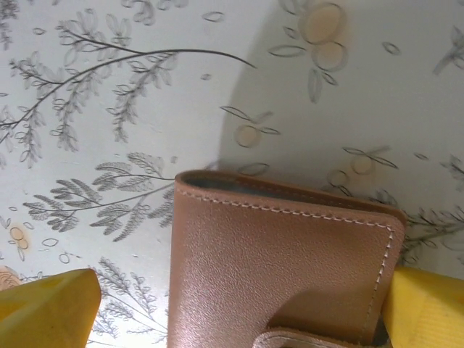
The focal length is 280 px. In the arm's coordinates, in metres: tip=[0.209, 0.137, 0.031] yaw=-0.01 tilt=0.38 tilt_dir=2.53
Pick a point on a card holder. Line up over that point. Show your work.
Card holder: pixel (282, 268)
Spot straight below the gripper: (237, 281)
Error right in the image ≈ 0.014 m
Error up in the image ≈ 0.006 m
Image right, in the arm's axes = (cos(yaw), sin(yaw)) = (cos(-0.01), sin(-0.01)) = (1.000, -0.010)
Image up, in the arm's axes = (-sin(yaw), cos(yaw)) = (0.010, 1.000)
Move = error right × image right + error up × image up = 0.014 × (1.000, -0.010) + 0.006 × (0.010, 1.000) = (0.014, 0.006) m
Goal = tip + move = (0.209, 0.137) + (0.014, 0.006) = (0.223, 0.143) m
Length of the move = √(0.014² + 0.006²) = 0.015 m
Lined up already (within 0.02 m)? 0.015 < 0.02, so yes
